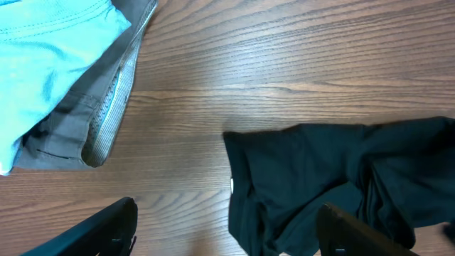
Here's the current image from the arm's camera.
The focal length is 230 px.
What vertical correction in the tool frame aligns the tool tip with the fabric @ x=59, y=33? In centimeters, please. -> up: 6.1
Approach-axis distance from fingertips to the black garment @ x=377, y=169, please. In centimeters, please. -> 20.0
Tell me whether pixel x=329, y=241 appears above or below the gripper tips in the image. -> below
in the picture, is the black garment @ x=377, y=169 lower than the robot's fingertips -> no
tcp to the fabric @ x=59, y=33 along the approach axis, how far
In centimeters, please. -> 11.3
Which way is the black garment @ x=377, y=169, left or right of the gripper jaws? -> right
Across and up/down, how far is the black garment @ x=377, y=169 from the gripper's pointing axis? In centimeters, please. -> right: 21.4, down: 12.6
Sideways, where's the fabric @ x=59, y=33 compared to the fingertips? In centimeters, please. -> left: 12.6
